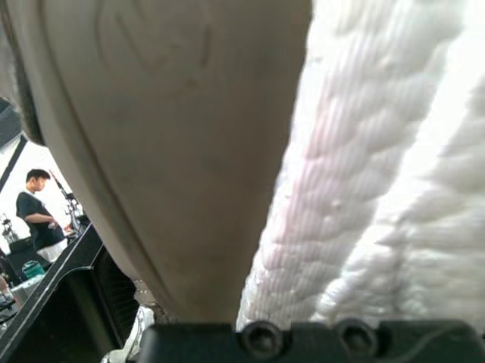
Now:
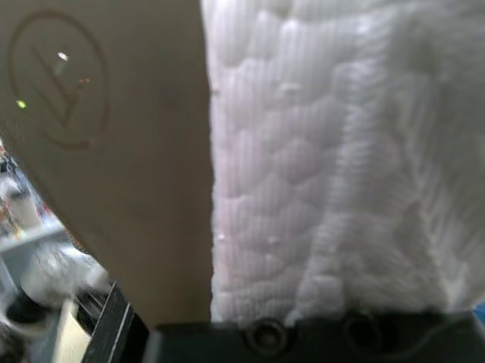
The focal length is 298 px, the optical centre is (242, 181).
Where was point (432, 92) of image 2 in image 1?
out of view
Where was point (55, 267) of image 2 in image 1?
hidden
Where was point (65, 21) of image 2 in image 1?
out of view
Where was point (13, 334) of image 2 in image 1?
out of view
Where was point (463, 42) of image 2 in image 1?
out of view
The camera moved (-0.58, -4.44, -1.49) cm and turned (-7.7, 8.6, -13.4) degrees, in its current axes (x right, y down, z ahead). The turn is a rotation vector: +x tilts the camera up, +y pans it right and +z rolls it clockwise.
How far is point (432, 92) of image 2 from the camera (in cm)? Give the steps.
Same point in image 1: out of view, so can't triangulate
Estimated depth ≈ 5.1 cm
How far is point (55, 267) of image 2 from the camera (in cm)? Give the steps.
Same point in image 1: hidden, so can't triangulate
Estimated depth ≈ 35.8 cm
